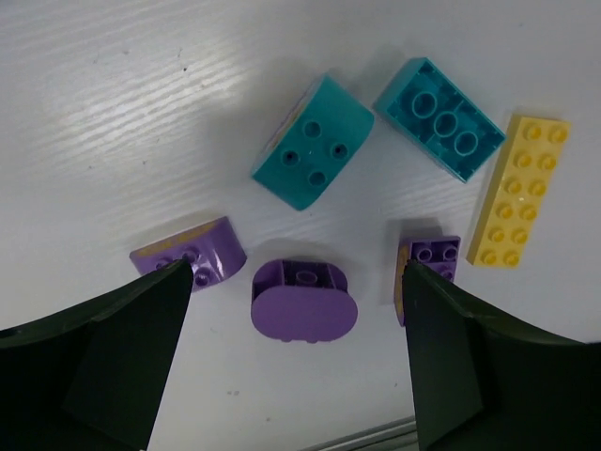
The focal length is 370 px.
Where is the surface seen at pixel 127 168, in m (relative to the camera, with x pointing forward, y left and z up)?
(0.203, 0.096, 0.033)

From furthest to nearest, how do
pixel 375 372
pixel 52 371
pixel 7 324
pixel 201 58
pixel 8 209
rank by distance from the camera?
pixel 375 372
pixel 7 324
pixel 8 209
pixel 201 58
pixel 52 371

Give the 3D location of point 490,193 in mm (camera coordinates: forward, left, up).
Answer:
(227, -117, 22)

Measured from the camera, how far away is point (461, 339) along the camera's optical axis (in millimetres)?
89

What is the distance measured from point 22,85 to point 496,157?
26.1cm

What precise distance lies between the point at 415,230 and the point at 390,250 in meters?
0.02

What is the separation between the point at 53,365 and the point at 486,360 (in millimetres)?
86

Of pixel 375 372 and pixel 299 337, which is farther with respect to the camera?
pixel 375 372

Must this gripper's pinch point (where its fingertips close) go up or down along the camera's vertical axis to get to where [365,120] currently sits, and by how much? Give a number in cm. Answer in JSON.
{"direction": "up", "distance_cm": 6.8}

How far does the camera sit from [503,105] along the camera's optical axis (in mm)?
209

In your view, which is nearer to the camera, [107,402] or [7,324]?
[107,402]

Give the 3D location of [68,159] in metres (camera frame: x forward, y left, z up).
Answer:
(0.198, 0.126, 0.038)

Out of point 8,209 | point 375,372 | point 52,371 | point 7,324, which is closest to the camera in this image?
point 52,371

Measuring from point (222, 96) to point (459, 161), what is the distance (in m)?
0.13

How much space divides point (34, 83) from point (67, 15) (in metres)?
0.04

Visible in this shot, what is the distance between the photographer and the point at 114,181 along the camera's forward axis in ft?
0.67

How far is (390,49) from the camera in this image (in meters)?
0.19

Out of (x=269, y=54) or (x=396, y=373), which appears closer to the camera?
(x=269, y=54)

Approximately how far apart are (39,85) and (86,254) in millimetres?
95

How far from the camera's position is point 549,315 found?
27.5 cm

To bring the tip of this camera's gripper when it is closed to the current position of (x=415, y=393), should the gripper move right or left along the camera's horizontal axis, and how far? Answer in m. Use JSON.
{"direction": "right", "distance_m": 0.047}

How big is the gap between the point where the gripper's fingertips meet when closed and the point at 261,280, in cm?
8.6

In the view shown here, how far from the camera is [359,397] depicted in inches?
11.44

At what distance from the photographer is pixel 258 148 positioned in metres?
0.21

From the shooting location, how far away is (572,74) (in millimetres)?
205

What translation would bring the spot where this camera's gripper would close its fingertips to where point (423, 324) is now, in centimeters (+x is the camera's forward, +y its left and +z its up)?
(-3.2, -4.5, -1.4)

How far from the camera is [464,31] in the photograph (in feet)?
0.63
